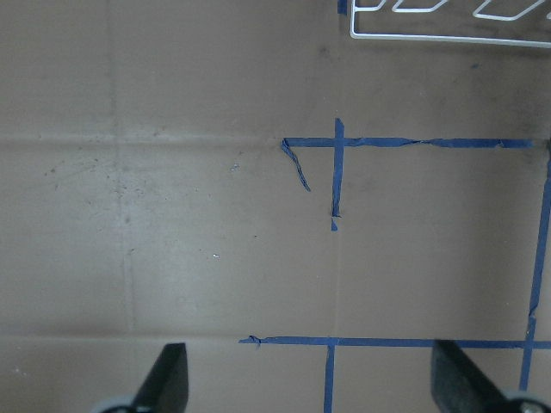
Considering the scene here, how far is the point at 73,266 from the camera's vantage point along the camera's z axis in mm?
484

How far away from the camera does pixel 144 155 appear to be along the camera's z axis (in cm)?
45.9

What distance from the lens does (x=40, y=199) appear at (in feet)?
1.54

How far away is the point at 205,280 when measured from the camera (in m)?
0.48

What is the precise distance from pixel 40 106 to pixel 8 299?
242 mm

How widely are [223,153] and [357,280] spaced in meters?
0.22

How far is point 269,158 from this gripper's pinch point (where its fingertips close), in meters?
0.32

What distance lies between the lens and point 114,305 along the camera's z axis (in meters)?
0.49

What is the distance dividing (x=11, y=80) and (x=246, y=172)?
0.930ft

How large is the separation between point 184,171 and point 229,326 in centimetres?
19.6

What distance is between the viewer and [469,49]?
1.411 ft

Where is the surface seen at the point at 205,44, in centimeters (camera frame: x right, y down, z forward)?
(-7.8, -17.7, 43.6)

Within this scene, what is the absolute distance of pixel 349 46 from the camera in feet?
1.42

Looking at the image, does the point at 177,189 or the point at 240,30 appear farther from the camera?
the point at 177,189

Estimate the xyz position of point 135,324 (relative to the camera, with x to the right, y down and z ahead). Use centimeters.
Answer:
(-17.5, 14.6, 49.5)

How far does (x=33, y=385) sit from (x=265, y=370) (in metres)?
0.30

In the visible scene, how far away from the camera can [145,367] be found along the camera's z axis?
1.656ft

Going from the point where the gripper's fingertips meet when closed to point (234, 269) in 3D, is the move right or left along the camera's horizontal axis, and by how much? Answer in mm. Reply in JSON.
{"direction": "left", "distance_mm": 63}

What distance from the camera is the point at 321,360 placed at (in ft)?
1.63

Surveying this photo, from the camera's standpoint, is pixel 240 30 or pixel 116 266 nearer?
pixel 240 30

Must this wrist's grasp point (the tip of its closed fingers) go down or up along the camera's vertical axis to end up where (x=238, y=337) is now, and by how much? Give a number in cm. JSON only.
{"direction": "down", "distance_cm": 10.4}

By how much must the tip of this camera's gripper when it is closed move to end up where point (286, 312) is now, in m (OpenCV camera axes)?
(-0.001, 0.072, 0.326)

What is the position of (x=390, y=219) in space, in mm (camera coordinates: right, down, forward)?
(131, 15, 464)

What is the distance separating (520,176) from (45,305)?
0.58m
